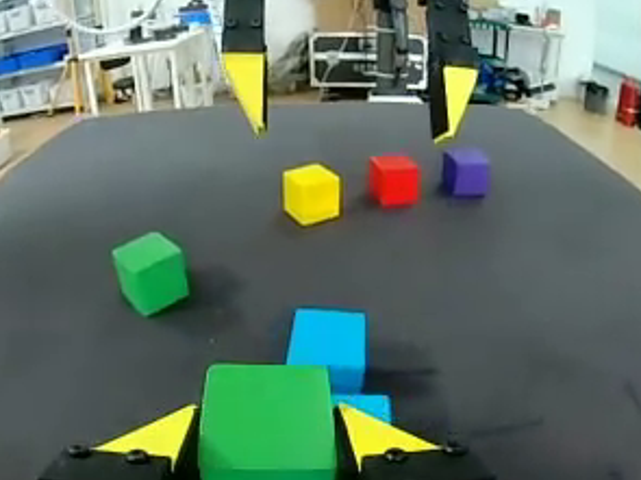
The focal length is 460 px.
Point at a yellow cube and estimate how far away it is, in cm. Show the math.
Location: (309, 185)
Endpoints: (283, 195), (340, 195)
Size in the image = 340 - 283 = 57 px
True size ≈ 4.0 cm
Distance from the camera = focal length · true size / size in the image = 460 · 4.0 / 57 = 32.3 cm
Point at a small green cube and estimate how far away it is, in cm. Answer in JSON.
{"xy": [266, 450], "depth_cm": 8.8}
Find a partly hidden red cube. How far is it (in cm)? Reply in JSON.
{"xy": [392, 172], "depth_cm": 32.9}
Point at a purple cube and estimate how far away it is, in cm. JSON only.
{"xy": [466, 163], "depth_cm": 33.8}
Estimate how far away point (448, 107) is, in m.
0.203
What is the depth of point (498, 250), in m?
0.280
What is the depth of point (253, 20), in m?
0.202
